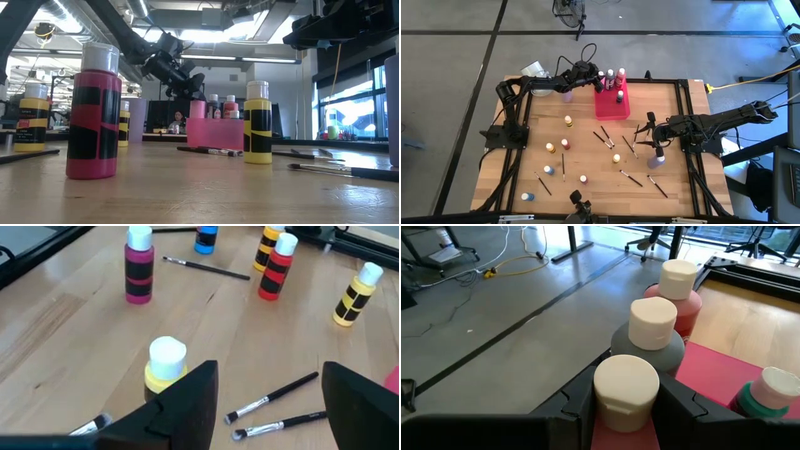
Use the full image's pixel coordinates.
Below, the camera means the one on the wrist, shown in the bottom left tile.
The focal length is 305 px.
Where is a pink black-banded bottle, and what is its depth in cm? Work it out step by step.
Position in the image: (139, 262)
Edge pixels: (124, 263), (153, 263)
Apparent size = 153 - 124 = 29 px
Real size ≈ 3.3 cm
Distance = focal length · real size / apparent size = 305 · 3.3 / 29 = 34.7 cm
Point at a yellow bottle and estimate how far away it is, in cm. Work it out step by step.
Position in the image: (165, 364)
Edge pixels: (145, 368), (186, 368)
Apparent size = 186 - 145 = 41 px
Real size ≈ 3.1 cm
Distance = focal length · real size / apparent size = 305 · 3.1 / 41 = 23.1 cm
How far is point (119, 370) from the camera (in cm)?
31.8
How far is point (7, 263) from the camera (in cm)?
37.9
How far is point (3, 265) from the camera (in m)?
0.371
